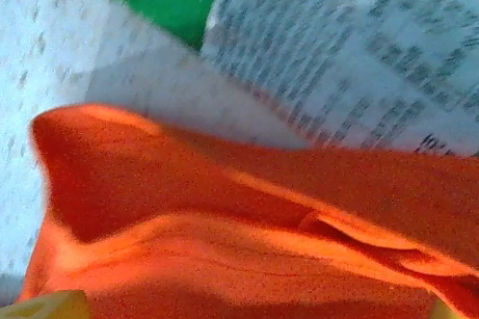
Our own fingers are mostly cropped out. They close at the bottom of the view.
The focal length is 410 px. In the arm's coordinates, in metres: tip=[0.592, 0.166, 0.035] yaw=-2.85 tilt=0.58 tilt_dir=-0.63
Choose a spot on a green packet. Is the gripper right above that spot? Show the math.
Green packet: pixel (358, 0)
Where the gripper would land: (276, 297)
Error right in the image ≈ 0.025 m
Error up in the image ≈ 0.063 m
Image right, in the arm's axes = (cos(yaw), sin(yaw)) = (cos(-2.85), sin(-2.85)) = (-0.958, -0.287)
Image up, in the arm's axes = (-sin(yaw), cos(yaw)) = (0.287, -0.958)
Move = error right · image right + error up · image up = 0.025 · (-0.958, -0.287) + 0.063 · (0.287, -0.958) = (-0.006, -0.068) m
Target = tip + move = (0.592, 0.166) + (-0.006, -0.068) = (0.586, 0.098) m
Length of the move = √((-0.006)² + (-0.068)²) = 0.068 m
Lined up (within 0.02 m)? 0.068 ≥ 0.02, so no
